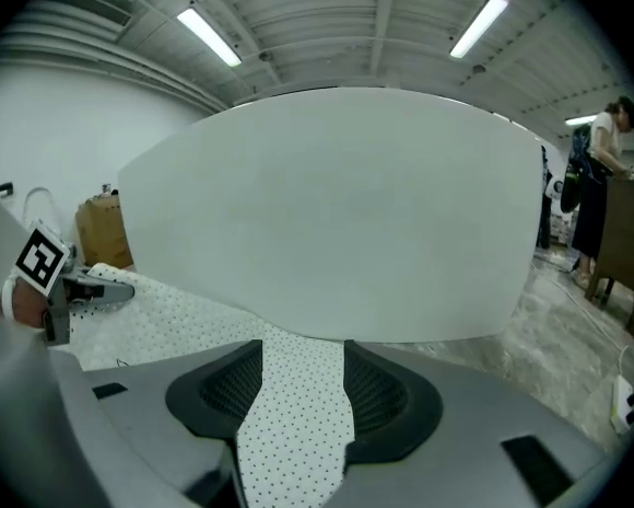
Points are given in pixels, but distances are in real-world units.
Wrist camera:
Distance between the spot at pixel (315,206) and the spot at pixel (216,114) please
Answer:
11.6in
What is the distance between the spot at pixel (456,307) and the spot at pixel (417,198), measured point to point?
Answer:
10.3in
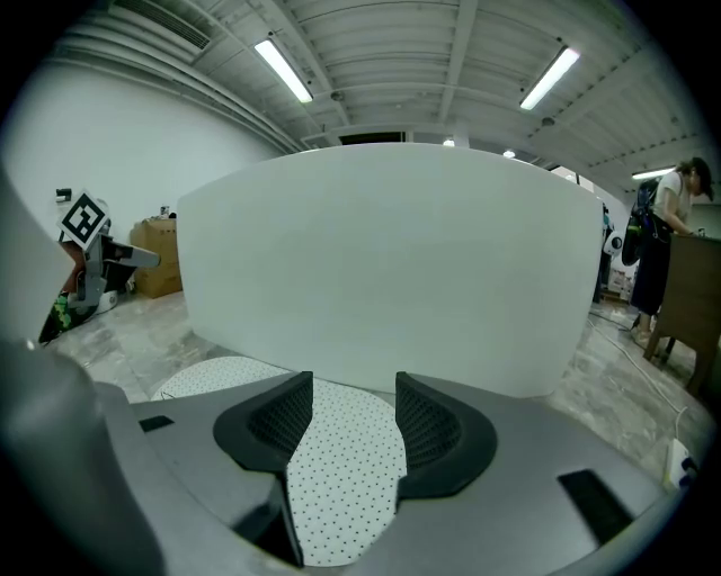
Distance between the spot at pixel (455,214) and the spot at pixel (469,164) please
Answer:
3.9in
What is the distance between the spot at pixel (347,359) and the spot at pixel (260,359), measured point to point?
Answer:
10.4in
